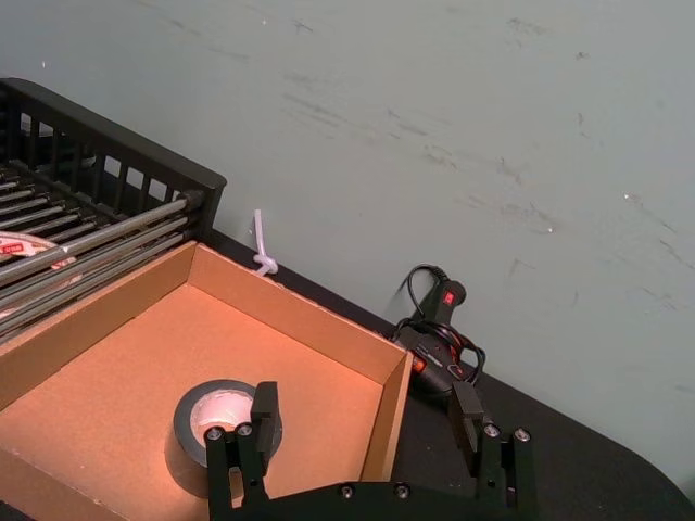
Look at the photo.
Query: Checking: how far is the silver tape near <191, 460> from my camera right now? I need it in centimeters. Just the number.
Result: 20.8
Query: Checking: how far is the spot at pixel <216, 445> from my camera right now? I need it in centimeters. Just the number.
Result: 14.8
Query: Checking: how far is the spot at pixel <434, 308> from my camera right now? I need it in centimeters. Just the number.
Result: 37.8
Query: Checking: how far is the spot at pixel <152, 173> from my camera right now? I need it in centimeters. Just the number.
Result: 34.3
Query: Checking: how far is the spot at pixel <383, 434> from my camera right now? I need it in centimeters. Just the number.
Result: 26.7
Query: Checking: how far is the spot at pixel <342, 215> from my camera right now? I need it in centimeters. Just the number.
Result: 42.2
